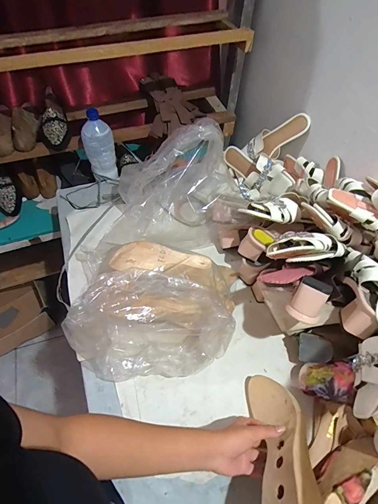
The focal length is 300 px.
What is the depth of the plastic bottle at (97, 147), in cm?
87.7
